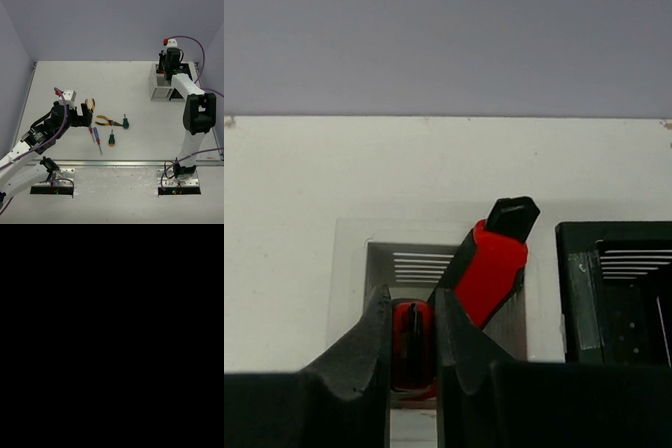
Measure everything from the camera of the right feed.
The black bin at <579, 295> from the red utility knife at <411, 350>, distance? The vector from the black bin at <579, 295> to the red utility knife at <411, 350> has a length of 115 millimetres.
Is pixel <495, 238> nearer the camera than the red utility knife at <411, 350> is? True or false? False
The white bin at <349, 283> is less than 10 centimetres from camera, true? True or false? False
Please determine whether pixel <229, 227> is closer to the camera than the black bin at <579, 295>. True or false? False
